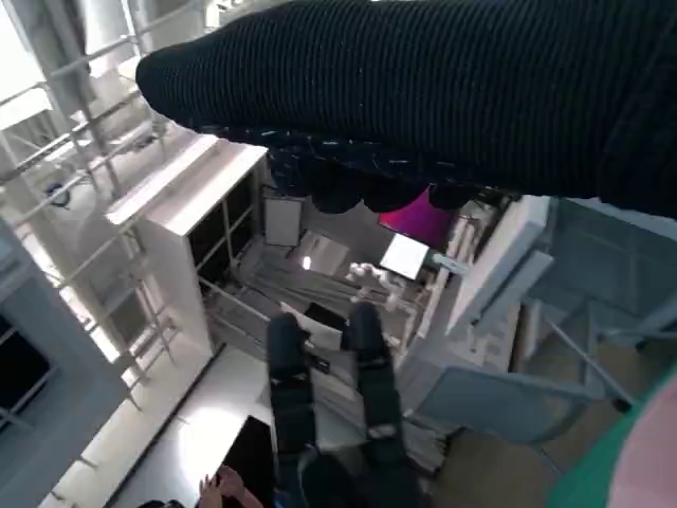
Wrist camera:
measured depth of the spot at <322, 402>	13.8ft
